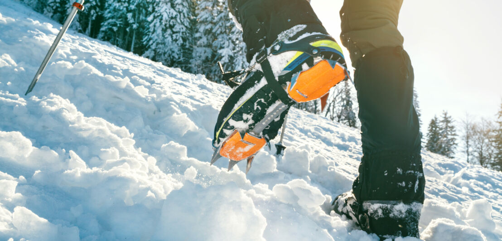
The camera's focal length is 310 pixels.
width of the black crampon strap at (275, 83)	2.2 cm
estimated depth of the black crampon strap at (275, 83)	65.5 cm
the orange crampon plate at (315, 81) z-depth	62.9 cm
